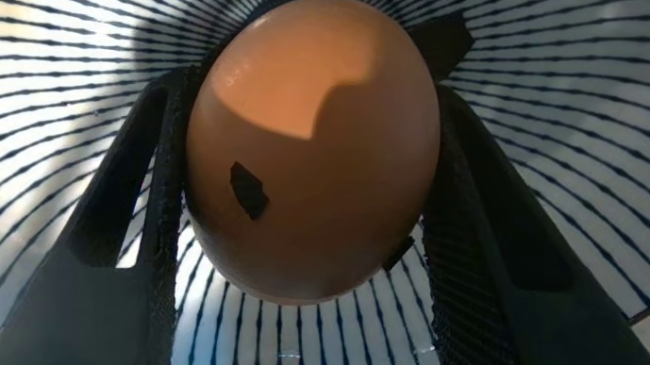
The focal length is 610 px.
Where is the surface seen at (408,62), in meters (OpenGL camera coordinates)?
(0.014, 0.020, -0.102)

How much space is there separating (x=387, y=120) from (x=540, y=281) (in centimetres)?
3.1

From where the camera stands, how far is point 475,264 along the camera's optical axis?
0.090 m

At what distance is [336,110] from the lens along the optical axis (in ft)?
0.307

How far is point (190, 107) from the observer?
0.366 feet

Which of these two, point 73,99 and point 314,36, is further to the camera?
point 73,99

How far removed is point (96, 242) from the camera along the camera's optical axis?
0.279ft

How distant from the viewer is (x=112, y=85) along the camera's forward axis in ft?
0.431

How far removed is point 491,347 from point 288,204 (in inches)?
1.35

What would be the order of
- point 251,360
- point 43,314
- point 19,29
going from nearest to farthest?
point 43,314, point 19,29, point 251,360

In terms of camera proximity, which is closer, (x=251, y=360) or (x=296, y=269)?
(x=296, y=269)

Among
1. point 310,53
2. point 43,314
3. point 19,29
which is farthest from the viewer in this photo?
point 19,29

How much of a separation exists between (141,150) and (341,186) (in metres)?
0.035

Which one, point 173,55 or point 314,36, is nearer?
point 314,36

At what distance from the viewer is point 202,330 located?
6.28 inches

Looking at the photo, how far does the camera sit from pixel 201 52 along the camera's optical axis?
134 mm

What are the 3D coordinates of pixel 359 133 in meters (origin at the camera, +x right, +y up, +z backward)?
(0.005, 0.008, -0.095)

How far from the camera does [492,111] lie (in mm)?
145

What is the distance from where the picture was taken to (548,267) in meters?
0.090

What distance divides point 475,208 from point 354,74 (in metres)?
0.027

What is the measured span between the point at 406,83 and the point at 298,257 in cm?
3.3

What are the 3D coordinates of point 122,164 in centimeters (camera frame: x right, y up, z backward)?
(-3.3, 0.3, -9.7)

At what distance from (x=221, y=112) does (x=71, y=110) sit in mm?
54
